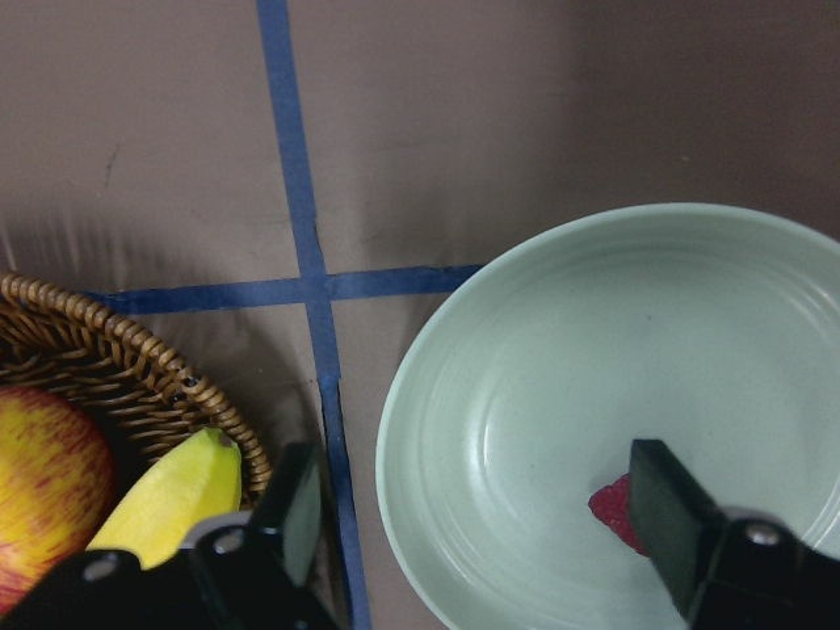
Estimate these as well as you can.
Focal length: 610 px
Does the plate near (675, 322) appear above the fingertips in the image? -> yes
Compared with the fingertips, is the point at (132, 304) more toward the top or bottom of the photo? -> top
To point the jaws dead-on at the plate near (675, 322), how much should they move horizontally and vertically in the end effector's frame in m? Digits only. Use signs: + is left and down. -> -0.074, -0.023
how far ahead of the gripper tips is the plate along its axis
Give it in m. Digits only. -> 0.066
